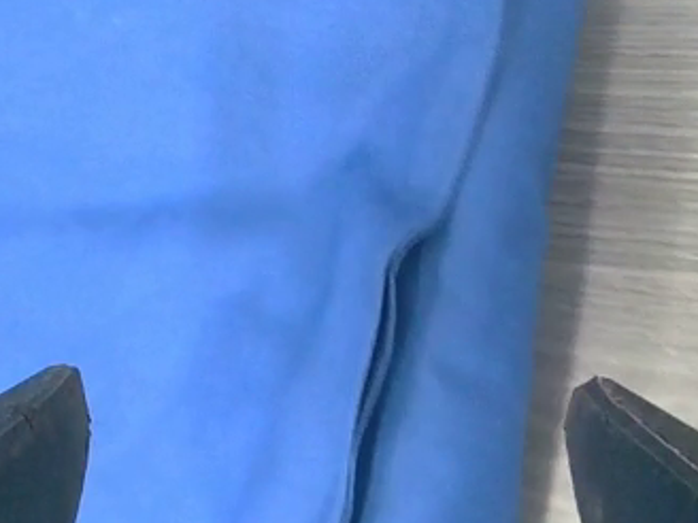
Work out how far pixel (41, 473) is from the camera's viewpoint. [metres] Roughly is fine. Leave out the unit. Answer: 0.13
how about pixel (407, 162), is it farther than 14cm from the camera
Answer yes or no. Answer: yes
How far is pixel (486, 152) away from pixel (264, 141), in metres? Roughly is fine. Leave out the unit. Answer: 0.07
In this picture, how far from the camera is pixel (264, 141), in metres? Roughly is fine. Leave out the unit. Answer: 0.28
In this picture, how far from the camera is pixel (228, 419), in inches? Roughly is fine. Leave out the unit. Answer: 11
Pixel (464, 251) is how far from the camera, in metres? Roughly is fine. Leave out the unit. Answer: 0.25
